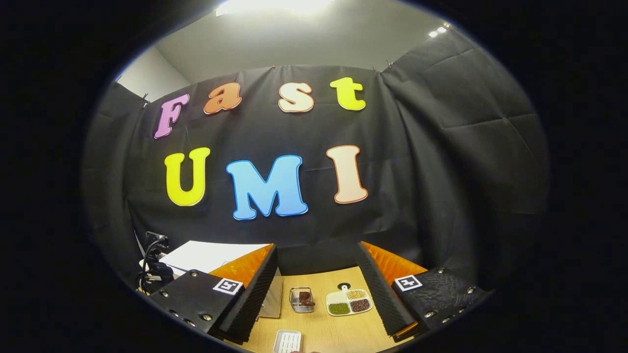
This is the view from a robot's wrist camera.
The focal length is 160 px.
farther from camera: point (x=338, y=79) or point (x=431, y=265)? Reply in plain English. Answer: Probably point (x=338, y=79).
farther from camera: point (x=306, y=70) or point (x=426, y=249)? Reply in plain English. Answer: Probably point (x=306, y=70).
Tell me the distance from the viewpoint to point (x=272, y=164). Reply in plain English. Answer: 0.673 meters from the camera.
Would point (x=256, y=218) be more than 0.85 meters from the camera in this shot? Answer: no
please estimate depth for point (x=196, y=193)
Reply in plain English. Answer: That's 0.581 meters.
Using depth, how far is point (x=426, y=249) from point (x=306, y=70)? Reply in plain English. Answer: Best guess: 1.350 meters.
Measure point (x=272, y=164) to point (x=196, y=193), straight line. Reply in plain English. Answer: My estimate is 0.411 meters.
